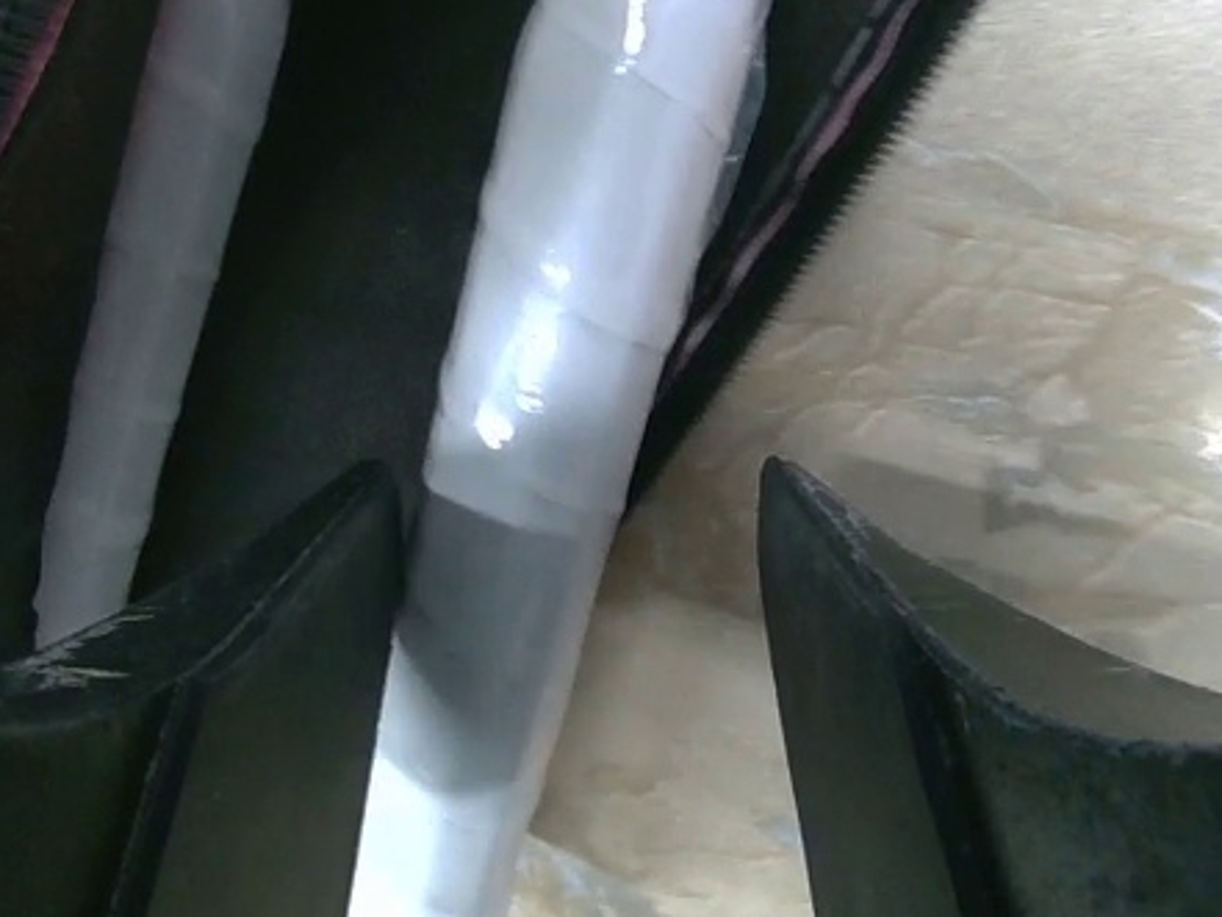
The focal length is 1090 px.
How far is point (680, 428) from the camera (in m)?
0.169
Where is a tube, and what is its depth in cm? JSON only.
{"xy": [630, 73], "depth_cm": 12.3}
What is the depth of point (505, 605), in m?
0.139
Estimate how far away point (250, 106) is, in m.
0.134
